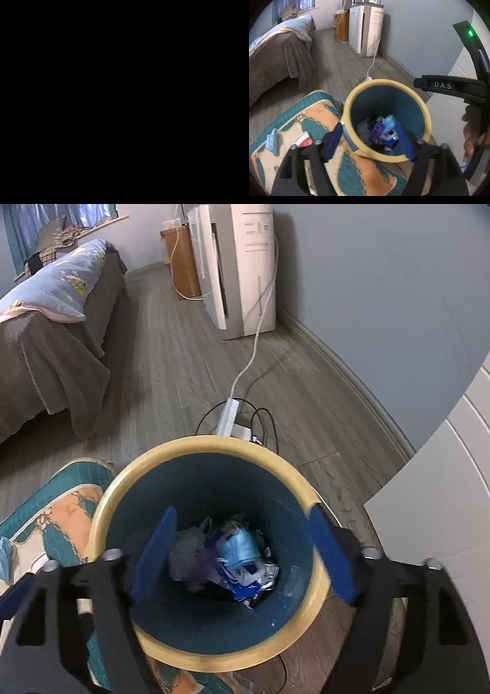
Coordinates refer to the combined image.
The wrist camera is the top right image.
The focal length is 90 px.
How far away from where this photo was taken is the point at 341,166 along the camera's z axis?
169 mm

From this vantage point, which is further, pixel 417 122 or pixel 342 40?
pixel 342 40

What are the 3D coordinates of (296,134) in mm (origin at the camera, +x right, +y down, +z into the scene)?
(-218, 103, 198)

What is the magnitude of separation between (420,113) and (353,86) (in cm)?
50.0

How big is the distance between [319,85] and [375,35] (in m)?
0.71

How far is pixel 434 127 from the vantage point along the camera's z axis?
444 mm

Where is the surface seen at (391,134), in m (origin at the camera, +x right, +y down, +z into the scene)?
(0.095, 0.150, 0.373)

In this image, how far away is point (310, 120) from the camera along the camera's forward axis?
22.8 centimetres

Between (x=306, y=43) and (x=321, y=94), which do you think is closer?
(x=321, y=94)

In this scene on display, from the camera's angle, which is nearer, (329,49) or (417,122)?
(417,122)

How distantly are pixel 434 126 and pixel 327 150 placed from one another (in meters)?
0.58

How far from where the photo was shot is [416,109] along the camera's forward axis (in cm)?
29.9

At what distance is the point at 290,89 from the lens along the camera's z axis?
1.906ft

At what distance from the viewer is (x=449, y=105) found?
32.5 centimetres

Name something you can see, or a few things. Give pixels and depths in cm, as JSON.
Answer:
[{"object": "white appliance", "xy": [366, 30], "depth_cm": 69.3}, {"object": "red-and-white packet", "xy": [304, 139], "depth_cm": 18.1}, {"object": "patterned teal-and-orange cushion", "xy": [312, 111], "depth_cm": 24.5}]

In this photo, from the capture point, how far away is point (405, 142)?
7.9cm

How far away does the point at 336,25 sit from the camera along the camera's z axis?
1.04 m

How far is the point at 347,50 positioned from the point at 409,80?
84.0cm
